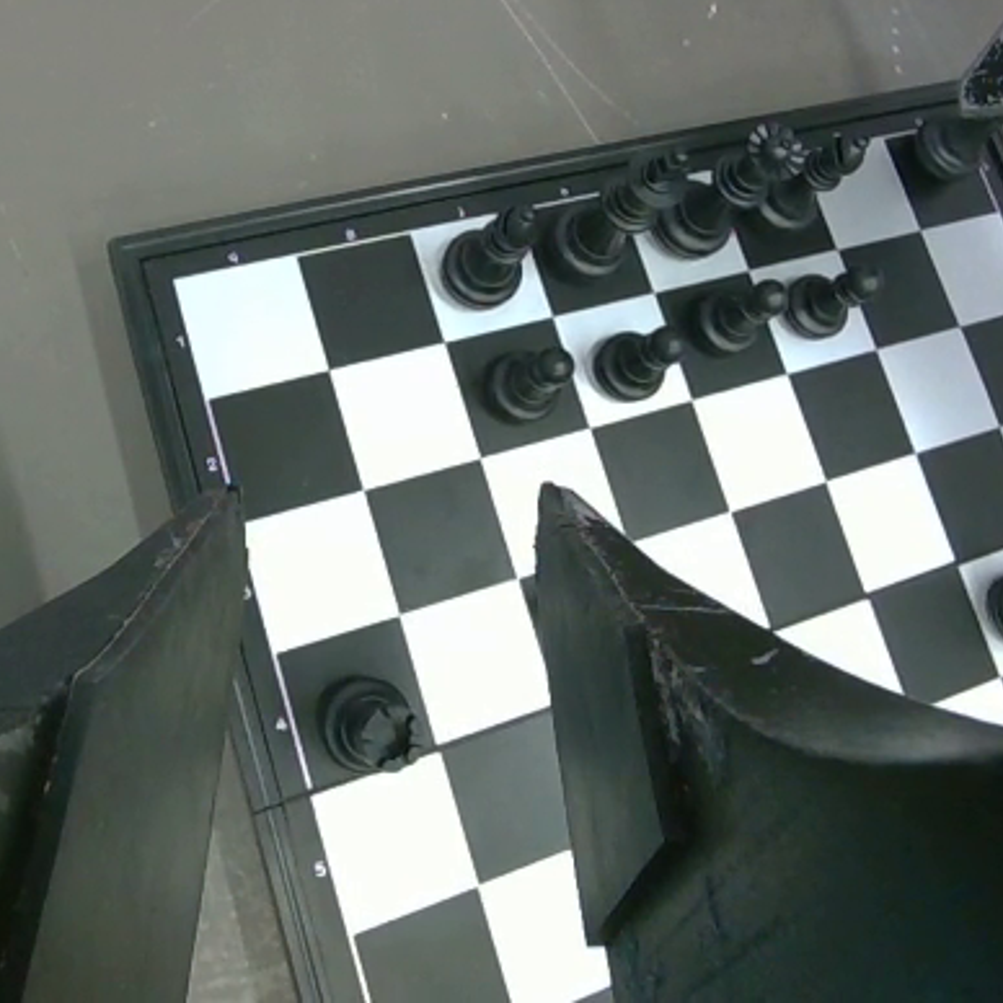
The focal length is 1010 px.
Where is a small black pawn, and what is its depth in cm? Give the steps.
Pixel: (629, 368)
Edges: (634, 333), (644, 400)
Span in the image = √((644 − 634)² + (400 − 333)²) = 68 px
Real span ≈ 2.0 cm
Depth = focal length × real span ÷ span in the image = 1010 × 2.0 ÷ 68 = 29.7 cm
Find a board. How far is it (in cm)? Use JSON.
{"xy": [846, 484], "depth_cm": 31.4}
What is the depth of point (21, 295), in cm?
29.5
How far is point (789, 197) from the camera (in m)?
0.32
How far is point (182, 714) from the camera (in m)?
0.11
